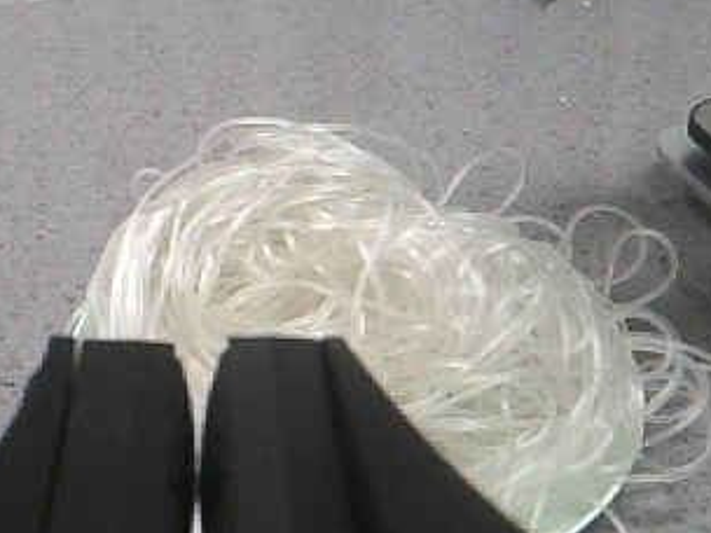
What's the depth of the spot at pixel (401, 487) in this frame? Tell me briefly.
4 in or so.
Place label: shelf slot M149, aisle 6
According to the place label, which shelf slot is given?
The shelf slot given is M149.
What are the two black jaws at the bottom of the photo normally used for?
Gripping and picking things up
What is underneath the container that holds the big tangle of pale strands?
A speckled grey surface
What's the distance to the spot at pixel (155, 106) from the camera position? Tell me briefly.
Looks like 22 in.
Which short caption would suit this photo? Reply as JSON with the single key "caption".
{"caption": "A loopy tangle of pale, translucent strands in front of black gripper fingers"}
